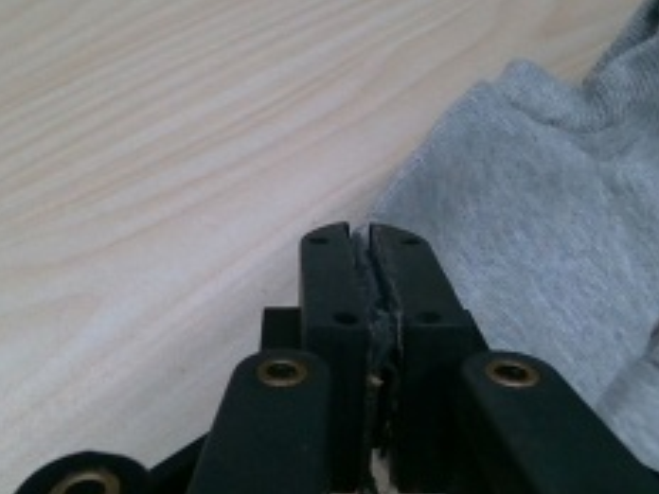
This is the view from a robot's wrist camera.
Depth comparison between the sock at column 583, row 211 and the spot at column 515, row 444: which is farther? the sock at column 583, row 211
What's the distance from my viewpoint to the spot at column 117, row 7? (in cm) ~23.8 centimetres
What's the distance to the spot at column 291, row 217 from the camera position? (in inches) ~7.7 inches
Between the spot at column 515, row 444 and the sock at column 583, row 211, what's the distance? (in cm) ~13.6 centimetres
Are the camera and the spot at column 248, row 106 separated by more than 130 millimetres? yes
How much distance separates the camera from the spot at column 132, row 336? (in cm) ~16.8 centimetres
